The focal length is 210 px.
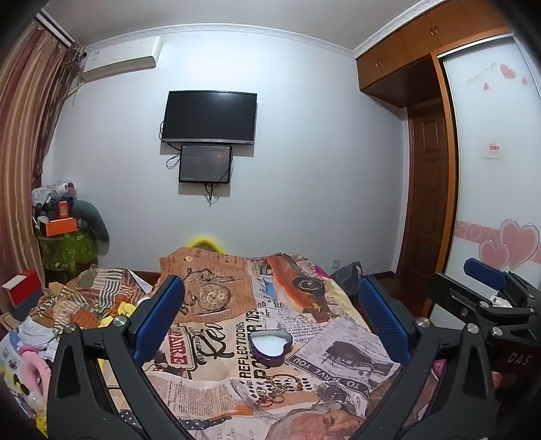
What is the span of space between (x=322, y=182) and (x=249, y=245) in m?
0.83

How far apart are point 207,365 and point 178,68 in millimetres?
2016

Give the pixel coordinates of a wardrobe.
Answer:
(490, 162)

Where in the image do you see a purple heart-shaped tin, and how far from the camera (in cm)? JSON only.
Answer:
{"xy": [269, 346], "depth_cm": 40.5}

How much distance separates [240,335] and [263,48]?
7.001ft

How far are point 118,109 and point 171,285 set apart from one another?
199.6 cm

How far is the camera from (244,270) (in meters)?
0.97

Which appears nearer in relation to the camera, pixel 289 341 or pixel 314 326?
pixel 289 341

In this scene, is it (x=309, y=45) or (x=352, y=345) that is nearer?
(x=352, y=345)

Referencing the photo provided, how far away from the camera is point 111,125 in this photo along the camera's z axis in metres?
1.27

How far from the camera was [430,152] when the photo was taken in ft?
5.18

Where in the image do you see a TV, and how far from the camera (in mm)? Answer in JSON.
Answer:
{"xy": [210, 116], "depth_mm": 1417}

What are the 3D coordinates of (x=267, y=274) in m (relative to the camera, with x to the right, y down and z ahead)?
(-0.017, 0.271, 0.987)

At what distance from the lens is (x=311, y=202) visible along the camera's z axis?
1.78 metres

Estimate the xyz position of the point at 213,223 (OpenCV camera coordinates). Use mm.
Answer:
(-456, 44, 1619)

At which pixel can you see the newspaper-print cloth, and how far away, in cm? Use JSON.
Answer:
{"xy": [342, 348], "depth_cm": 40.4}

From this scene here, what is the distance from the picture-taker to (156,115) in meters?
1.38

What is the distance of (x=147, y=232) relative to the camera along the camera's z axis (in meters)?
1.49

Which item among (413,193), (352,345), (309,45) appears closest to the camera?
(352,345)

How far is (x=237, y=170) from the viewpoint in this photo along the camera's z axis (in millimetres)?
1601

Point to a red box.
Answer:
(22,288)

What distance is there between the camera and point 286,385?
0.30 metres
